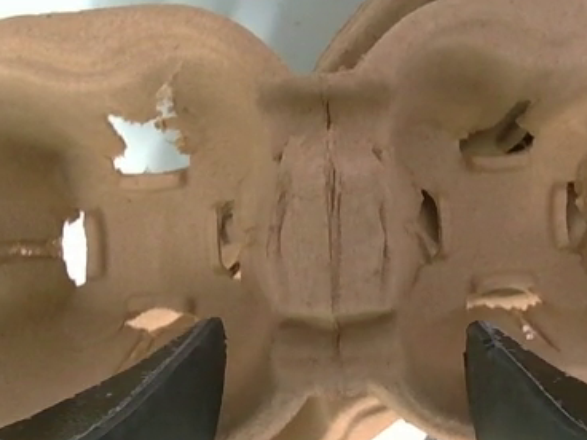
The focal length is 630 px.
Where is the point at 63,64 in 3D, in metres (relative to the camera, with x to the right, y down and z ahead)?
(-0.049, -0.033, 0.141)

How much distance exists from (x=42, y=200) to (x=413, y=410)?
0.363 feet

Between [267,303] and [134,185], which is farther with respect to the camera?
[134,185]

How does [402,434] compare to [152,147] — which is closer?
[152,147]

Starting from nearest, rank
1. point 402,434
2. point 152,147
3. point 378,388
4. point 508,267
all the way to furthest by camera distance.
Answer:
point 378,388 → point 508,267 → point 152,147 → point 402,434

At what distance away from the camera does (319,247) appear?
0.451 feet

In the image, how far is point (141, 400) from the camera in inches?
3.68

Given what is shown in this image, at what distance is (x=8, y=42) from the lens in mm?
141

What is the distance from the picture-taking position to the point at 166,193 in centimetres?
17.1

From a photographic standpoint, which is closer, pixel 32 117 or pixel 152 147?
pixel 32 117

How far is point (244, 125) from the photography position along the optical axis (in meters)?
0.15

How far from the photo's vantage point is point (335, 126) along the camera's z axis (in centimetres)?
13.8

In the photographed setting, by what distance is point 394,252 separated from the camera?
0.14 meters

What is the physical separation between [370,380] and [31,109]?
101 mm

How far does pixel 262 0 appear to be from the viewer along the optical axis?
0.21 m

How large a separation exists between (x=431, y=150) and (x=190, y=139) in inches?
2.39

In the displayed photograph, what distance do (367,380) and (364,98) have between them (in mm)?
62

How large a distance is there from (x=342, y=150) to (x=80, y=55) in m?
0.06

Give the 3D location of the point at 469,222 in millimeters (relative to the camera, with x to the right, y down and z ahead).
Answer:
(46, 1, 158)

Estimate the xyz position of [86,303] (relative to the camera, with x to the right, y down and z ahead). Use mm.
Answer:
(-56, 23, 174)

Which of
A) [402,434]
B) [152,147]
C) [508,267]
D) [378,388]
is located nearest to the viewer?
[378,388]

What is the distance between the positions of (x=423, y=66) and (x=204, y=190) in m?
0.07

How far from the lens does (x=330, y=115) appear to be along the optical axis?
5.42 inches
